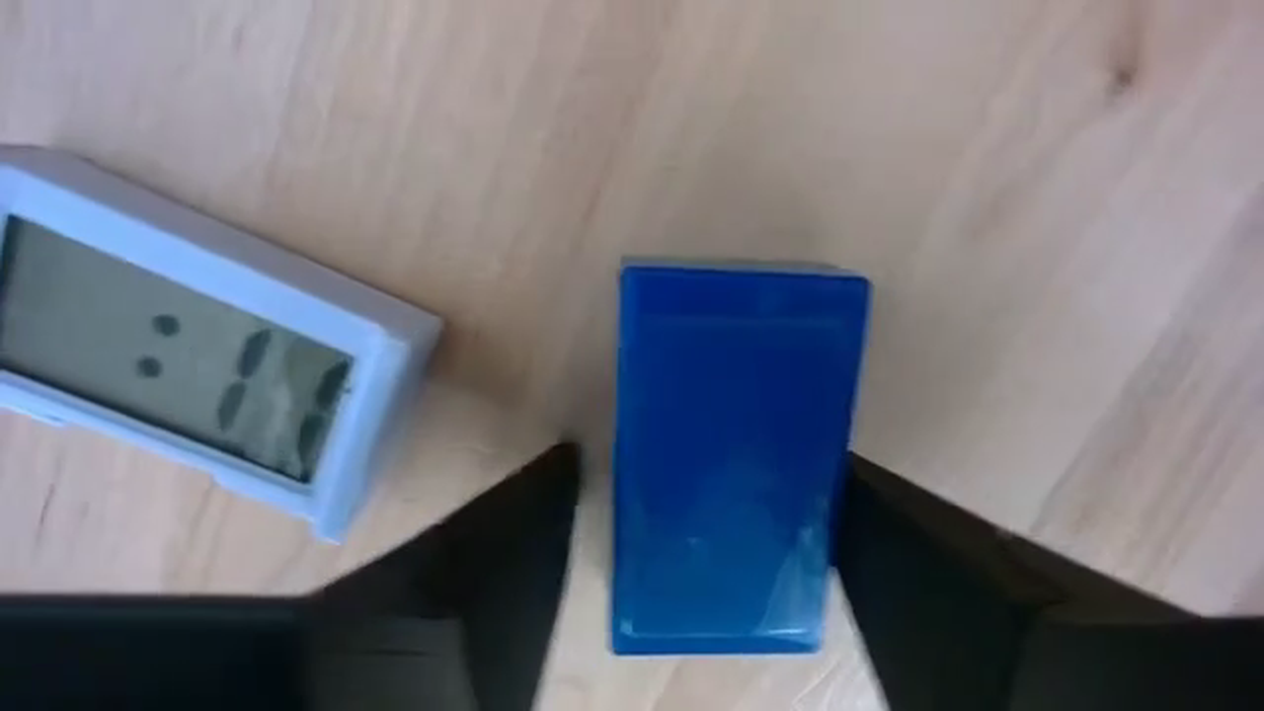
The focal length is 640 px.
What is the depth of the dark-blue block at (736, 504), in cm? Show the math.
Real size ≈ 5.3 cm
Edges: (731, 655), (745, 264)
Apparent size = √((745 - 731)² + (655 - 264)²) = 391 px
Distance from the camera = focal length × real size / apparent size = 640 × 5.3 / 391 = 8.7 cm
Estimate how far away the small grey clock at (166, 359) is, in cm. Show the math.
Real size ≈ 3.2 cm
Edges: (130, 441), (226, 225)
Apparent size = √((226 - 130)² + (441 - 225)²) = 236 px
Distance from the camera = focal length × real size / apparent size = 640 × 3.2 / 236 = 8.7 cm
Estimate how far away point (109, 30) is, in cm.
8.3
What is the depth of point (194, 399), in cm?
8.8
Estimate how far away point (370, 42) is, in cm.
8.4
